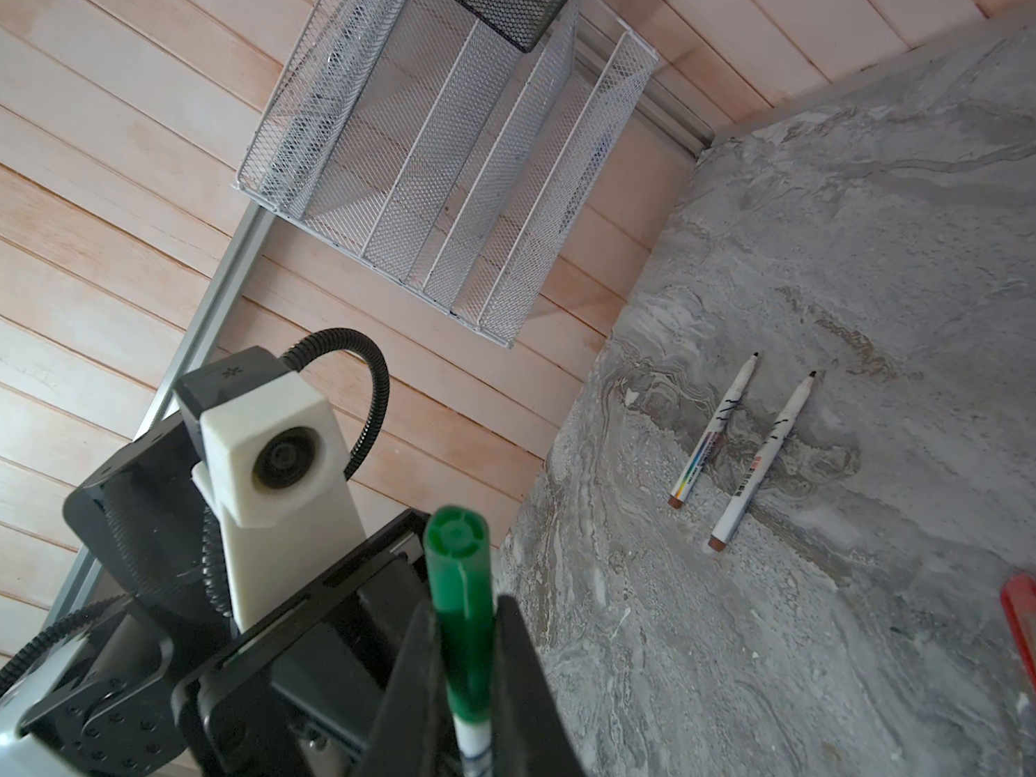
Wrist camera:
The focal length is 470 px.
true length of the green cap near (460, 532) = 3.8 centimeters.
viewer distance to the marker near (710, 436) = 36.8 centimeters.
